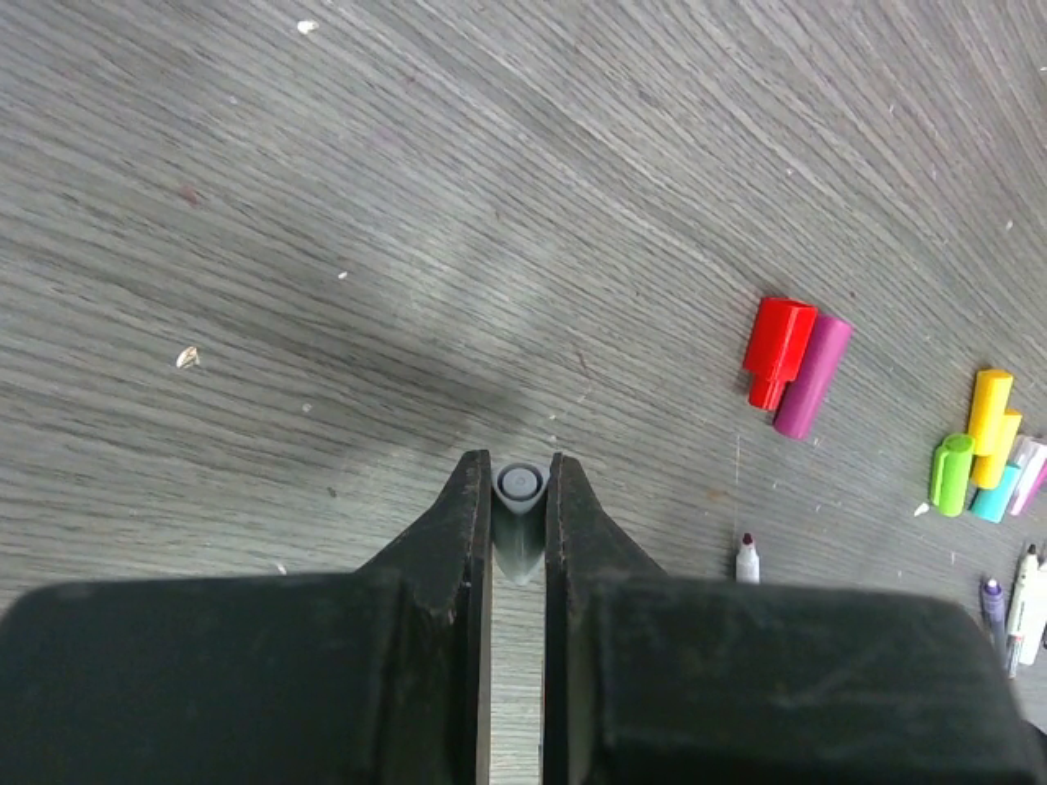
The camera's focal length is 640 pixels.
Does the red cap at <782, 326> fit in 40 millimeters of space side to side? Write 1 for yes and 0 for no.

1

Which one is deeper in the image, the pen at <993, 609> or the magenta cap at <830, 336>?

magenta cap

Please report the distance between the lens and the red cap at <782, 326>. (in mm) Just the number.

189

